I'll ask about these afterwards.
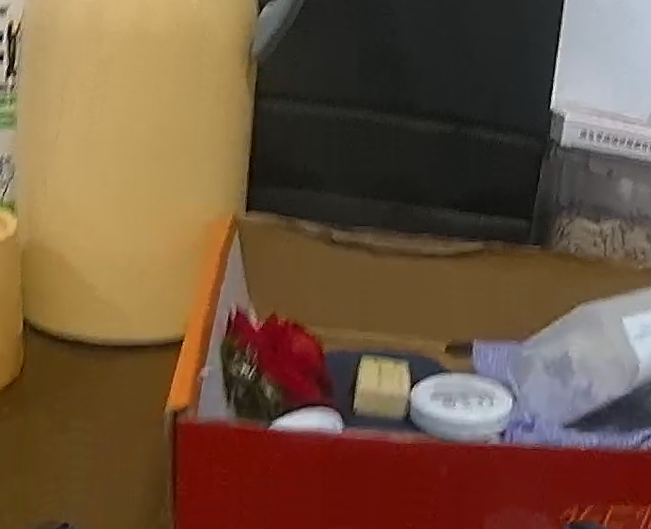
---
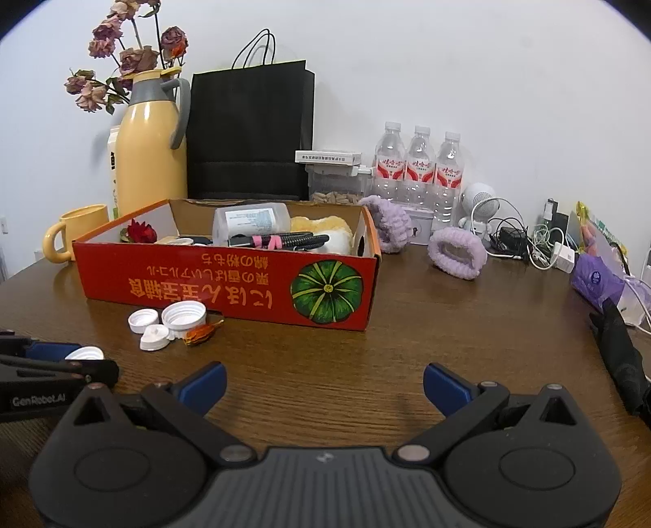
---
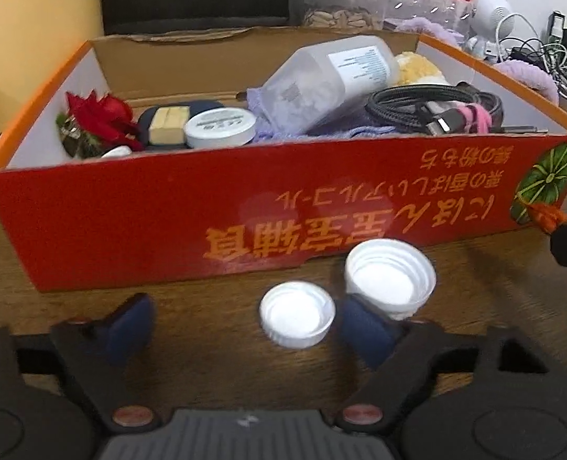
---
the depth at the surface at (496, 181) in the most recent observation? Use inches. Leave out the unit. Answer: 7.2
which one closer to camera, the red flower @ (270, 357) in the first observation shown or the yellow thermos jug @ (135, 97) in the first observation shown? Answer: red flower
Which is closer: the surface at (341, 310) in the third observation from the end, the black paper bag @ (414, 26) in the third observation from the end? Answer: surface at (341, 310) in the third observation from the end
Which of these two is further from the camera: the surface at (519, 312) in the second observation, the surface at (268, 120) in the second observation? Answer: surface at (268, 120) in the second observation
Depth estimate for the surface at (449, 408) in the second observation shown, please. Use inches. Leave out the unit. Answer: 4.2
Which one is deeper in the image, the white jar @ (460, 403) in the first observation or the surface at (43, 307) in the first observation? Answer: surface at (43, 307) in the first observation
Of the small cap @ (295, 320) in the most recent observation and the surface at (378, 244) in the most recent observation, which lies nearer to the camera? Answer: small cap @ (295, 320) in the most recent observation
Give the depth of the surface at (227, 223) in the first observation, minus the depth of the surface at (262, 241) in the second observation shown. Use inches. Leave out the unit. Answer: 5.0
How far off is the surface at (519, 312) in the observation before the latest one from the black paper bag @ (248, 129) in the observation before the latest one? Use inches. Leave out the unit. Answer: 21.3
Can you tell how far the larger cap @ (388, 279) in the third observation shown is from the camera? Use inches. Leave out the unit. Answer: 6.6
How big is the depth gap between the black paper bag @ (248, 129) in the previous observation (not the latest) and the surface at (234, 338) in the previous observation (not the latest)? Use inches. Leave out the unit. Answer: 10.1
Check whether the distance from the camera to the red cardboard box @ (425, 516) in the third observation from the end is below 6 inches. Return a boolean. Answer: False
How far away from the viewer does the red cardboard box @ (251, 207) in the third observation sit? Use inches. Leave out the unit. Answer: 6.1
